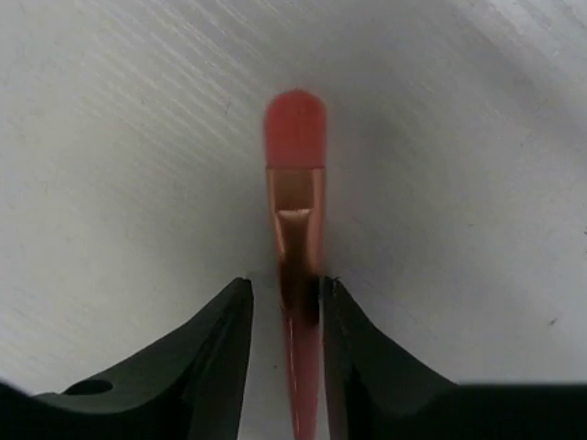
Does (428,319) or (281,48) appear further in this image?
(428,319)

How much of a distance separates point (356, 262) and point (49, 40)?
0.314 ft

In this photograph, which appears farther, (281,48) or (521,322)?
(521,322)

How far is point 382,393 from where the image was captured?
2.80 inches

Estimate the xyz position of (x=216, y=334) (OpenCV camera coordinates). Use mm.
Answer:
(-14, 22, 100)

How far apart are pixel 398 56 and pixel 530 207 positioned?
50 mm

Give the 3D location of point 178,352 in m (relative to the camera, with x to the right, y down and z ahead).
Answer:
(-0.020, 0.023, 0.091)

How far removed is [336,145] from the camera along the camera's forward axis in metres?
0.132

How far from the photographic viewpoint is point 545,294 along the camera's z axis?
5.50 inches

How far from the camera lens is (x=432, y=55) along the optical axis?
119 mm

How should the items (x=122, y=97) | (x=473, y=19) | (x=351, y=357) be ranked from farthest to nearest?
1. (x=122, y=97)
2. (x=473, y=19)
3. (x=351, y=357)

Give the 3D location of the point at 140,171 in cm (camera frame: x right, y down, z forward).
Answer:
(-4.1, -1.3, 14.3)

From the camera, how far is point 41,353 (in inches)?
7.00

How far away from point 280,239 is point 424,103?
1.95 inches

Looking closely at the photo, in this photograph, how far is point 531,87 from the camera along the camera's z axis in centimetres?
11.9

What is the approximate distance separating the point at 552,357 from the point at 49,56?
0.515ft

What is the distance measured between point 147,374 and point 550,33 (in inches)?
4.17

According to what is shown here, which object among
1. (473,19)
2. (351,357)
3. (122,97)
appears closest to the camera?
(351,357)

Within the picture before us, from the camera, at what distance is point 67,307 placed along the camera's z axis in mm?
167

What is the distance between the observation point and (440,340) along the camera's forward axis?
0.151 m

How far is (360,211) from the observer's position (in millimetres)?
138

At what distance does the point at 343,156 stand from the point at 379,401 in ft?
0.252

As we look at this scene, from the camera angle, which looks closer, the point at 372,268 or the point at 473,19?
the point at 473,19
